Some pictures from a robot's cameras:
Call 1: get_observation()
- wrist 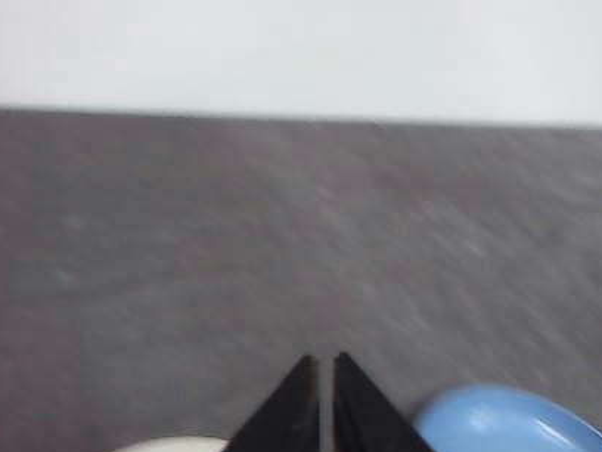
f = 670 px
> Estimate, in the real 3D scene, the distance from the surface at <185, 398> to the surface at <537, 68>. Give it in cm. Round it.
75 cm
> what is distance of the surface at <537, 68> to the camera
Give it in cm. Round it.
99 cm
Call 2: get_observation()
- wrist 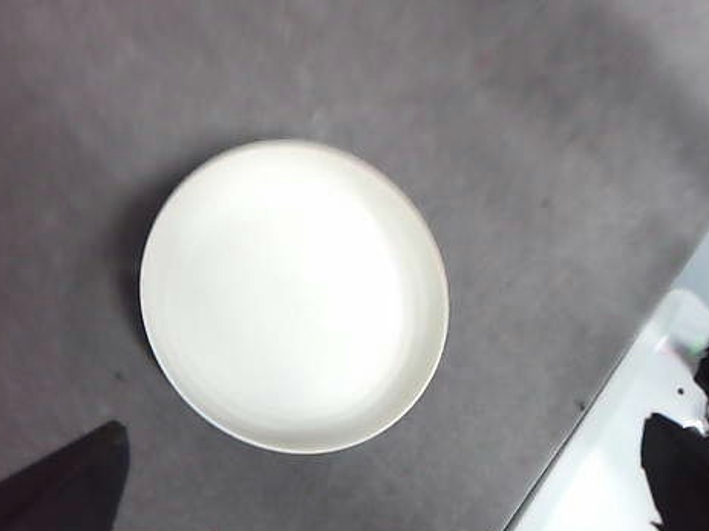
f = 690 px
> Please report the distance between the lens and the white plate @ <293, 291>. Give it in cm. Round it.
47 cm
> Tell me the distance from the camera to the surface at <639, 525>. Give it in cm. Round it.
51 cm
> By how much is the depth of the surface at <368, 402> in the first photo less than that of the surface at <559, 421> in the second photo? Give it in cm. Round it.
41 cm
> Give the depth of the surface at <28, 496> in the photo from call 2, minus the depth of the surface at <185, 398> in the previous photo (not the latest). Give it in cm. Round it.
-39 cm
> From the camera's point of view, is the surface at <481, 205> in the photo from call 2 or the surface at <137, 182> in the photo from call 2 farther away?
the surface at <481, 205> in the photo from call 2
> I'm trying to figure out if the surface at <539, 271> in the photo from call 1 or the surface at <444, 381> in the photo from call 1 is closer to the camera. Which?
the surface at <444, 381> in the photo from call 1
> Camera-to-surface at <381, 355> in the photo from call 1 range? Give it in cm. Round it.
57 cm
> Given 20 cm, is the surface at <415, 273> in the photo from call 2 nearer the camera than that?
nope
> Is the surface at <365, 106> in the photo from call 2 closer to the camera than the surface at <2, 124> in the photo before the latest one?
yep
